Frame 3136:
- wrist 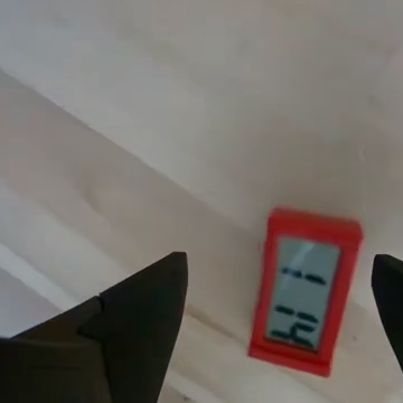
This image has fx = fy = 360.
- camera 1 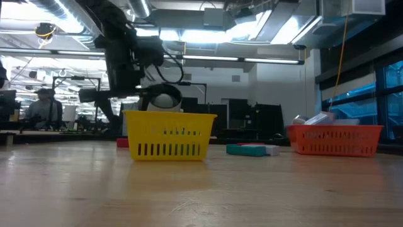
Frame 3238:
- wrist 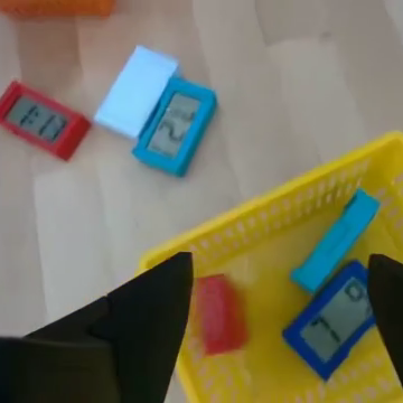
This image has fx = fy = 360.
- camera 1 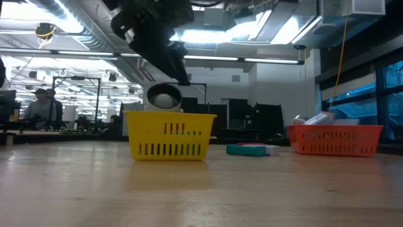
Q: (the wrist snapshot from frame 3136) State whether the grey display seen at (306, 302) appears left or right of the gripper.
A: Right, as far as I can tell.
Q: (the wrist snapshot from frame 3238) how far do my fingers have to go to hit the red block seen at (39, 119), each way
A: The fingertips need to go 15.6 cm left, 2.6 cm up and 16.2 cm forward.
